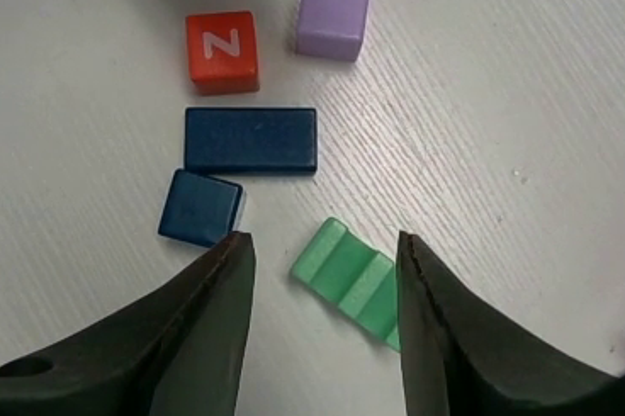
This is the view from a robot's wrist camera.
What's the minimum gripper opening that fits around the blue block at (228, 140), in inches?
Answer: 1.1 in
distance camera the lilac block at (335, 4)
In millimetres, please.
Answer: 296 mm
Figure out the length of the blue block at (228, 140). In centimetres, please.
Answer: 5.9 cm
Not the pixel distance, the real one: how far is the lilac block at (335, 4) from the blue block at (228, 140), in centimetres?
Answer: 7.7 cm
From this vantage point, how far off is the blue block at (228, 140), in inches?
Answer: 11.8 in
